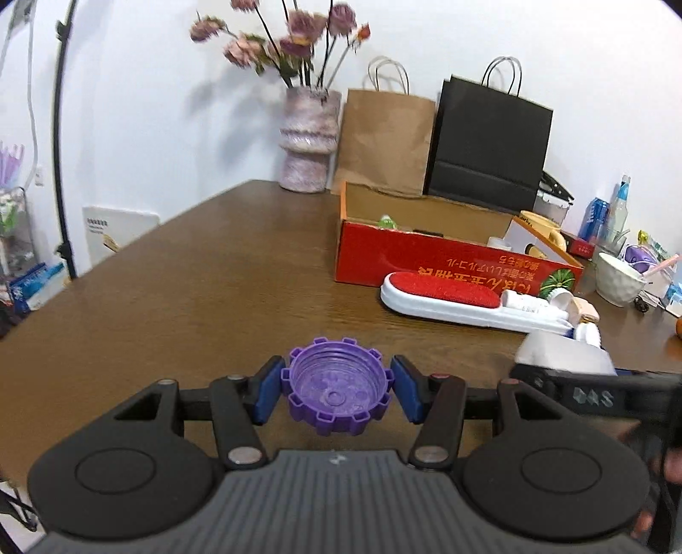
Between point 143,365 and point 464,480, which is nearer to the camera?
point 464,480

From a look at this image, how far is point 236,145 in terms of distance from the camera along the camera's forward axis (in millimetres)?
769

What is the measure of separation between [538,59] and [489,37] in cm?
14.1

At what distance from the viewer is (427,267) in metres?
0.333

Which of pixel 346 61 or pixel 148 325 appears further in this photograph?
pixel 346 61

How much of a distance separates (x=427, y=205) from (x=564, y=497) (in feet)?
1.728

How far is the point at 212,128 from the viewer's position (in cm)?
75.0

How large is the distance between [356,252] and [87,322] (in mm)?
278

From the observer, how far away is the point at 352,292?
33.8cm

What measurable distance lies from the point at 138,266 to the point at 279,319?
0.195 meters

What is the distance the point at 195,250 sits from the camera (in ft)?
1.220

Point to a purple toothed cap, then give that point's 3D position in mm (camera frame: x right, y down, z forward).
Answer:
(337, 396), at (-1, 51, 138)

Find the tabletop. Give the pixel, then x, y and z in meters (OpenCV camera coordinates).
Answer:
(213,298), at (-0.121, 0.014, 0.289)

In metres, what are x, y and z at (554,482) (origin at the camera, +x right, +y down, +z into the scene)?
(0.042, 0.039, 0.042)

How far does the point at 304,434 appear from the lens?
0.587 feet

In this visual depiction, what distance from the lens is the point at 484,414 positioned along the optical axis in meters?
0.092

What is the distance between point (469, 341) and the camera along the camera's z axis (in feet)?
0.939

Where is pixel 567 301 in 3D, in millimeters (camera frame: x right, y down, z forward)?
(294, 23, 334)

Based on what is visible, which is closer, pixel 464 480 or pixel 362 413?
pixel 464 480
